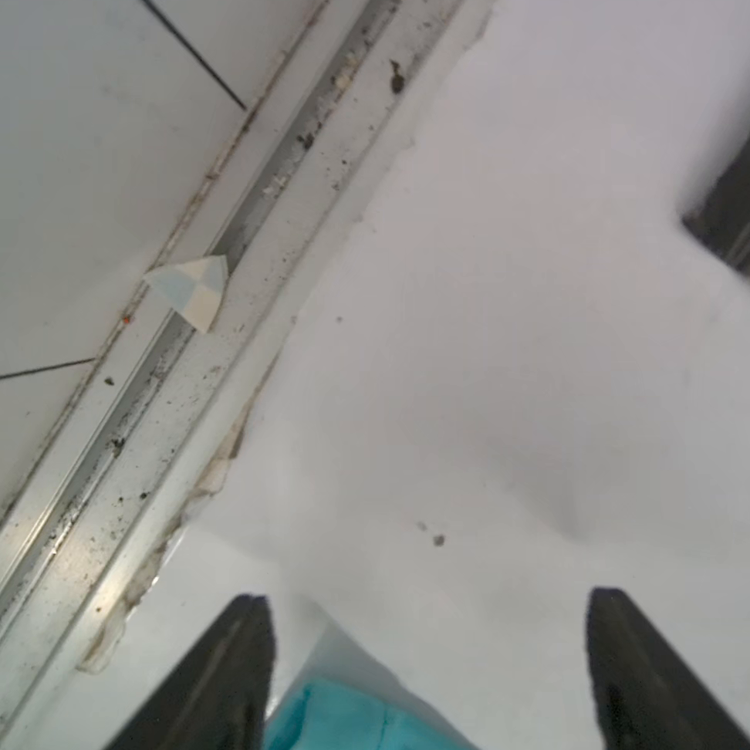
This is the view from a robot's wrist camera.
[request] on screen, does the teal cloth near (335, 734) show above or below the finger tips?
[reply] below
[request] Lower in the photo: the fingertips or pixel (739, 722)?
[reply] pixel (739, 722)
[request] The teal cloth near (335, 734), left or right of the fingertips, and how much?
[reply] left 15 millimeters
